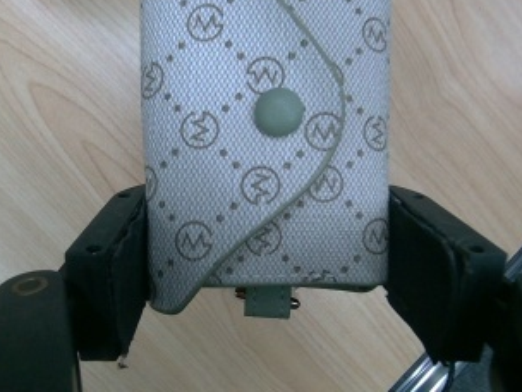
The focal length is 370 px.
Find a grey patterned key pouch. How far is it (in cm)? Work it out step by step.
Position in the image: (267, 49)
Opposite edges: (146, 147), (387, 147)
Apparent size = 387 − 146 = 241 px
Actual size ≈ 5.4 cm
Depth = focal length × actual size / apparent size = 370 × 5.4 / 241 = 8.3 cm
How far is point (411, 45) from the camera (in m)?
0.225
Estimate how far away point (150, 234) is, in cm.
8.6
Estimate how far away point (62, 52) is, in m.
0.191
